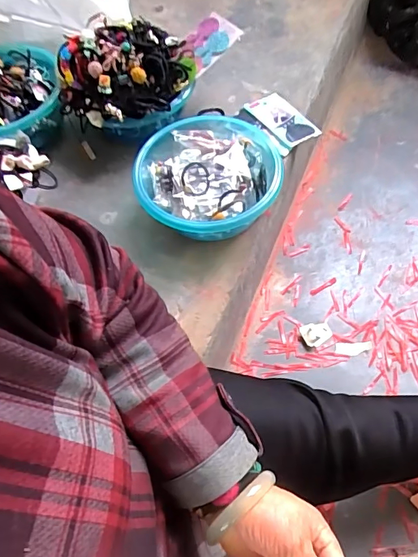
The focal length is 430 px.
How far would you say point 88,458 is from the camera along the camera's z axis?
23.0cm

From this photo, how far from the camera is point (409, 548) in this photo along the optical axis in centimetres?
60.2

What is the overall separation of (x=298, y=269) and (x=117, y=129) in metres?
0.43

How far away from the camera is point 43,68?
0.90m

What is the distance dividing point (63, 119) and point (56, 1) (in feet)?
0.77

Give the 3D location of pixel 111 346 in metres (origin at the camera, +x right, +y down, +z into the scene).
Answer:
(-0.074, 0.056, 0.342)

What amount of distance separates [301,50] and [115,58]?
1.355ft

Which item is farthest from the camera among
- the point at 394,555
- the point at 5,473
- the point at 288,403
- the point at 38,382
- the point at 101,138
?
the point at 101,138

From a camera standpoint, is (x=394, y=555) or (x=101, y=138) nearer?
(x=394, y=555)

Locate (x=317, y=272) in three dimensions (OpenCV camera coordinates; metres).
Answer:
(0.230, -0.004, 0.900)

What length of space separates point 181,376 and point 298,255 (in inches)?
24.92

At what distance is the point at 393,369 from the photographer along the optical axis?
76.7 cm

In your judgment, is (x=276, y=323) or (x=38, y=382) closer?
(x=38, y=382)

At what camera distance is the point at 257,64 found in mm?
954

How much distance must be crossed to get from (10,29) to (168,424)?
34.32 inches

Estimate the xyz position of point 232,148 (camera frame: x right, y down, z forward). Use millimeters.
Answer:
(43, -193, 715)

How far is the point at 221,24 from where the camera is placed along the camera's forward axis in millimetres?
823

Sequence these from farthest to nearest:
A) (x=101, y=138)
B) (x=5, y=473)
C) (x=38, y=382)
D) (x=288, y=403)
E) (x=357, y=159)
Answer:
(x=357, y=159) > (x=101, y=138) > (x=288, y=403) > (x=38, y=382) > (x=5, y=473)

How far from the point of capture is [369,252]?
91.4cm

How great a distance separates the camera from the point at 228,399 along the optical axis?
0.37 meters

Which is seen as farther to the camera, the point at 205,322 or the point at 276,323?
the point at 276,323

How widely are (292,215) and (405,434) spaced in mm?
577

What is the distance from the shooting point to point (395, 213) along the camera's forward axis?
966 mm
